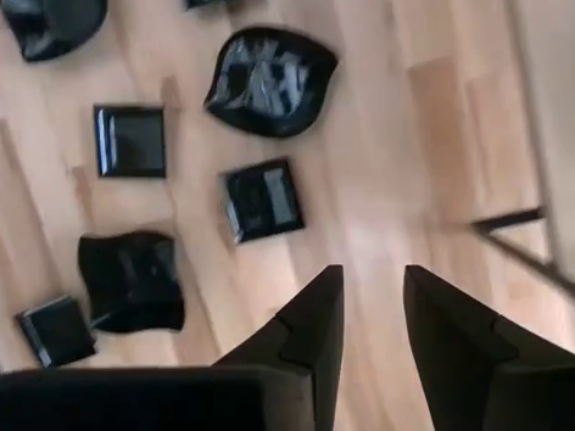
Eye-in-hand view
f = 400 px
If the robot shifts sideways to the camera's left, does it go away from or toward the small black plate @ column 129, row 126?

Toward.

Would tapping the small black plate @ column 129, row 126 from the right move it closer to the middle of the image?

No.

